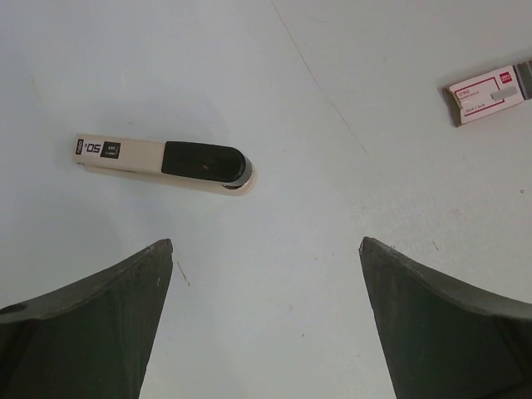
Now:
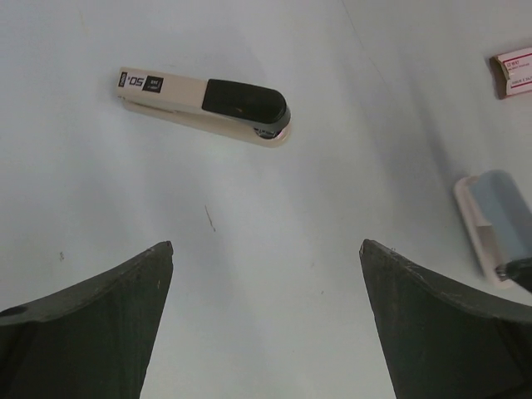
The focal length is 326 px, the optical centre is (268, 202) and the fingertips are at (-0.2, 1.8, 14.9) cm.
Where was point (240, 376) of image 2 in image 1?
out of view
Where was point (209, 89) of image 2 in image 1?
[167, 151]
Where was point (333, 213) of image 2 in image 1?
[307, 256]
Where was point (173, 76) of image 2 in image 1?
[130, 140]
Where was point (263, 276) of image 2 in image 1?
[243, 325]
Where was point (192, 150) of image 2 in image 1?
[158, 206]
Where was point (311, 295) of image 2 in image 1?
[292, 338]
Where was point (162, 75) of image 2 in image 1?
[119, 140]
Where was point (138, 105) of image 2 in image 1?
[98, 168]
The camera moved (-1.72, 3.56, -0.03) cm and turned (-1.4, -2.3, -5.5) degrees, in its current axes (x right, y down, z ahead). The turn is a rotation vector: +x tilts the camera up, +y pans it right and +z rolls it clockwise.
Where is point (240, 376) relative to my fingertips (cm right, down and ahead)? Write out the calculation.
Same point in image 1: out of view, so can't triangulate
Depth by eye ≈ 29.8 cm
Right of the camera ≈ -2.6 cm
Down from the camera ≈ 16.1 cm
From the fingertips = (right, down, depth) - fingertips = (-2.6, 16.1, 29.8) - (-0.2, 1.8, 14.9) = (-2.4, 14.3, 14.9) cm
Between the fingers? no
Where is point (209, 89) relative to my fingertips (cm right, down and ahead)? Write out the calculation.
Same point in image 1: (167, 151)
Lens distortion: small
Without the rotation = (167, 151) rotated by (1.4, 2.3, 5.5) degrees = (186, 135)
Disparity in y = 135 - 89 = 46 px
Pixels from centre = 135 - 202 = -67 px
Depth = (focal length × move down - pixels from centre × move ahead) / disparity = (326 × 3.56 - (-67) × (-0.03)) / 46 = (1160.56 - 2.01) / 46 = 1158.55 / 46 = 25.2 cm
Right of the camera ≈ -4.7 cm
Down from the camera ≈ -8.8 cm
From the fingertips = (right, down, depth) - fingertips = (-4.7, -8.8, 25.2) - (-0.2, 1.8, 14.9) = (-4.5, -10.6, 10.3) cm
Between the fingers? no
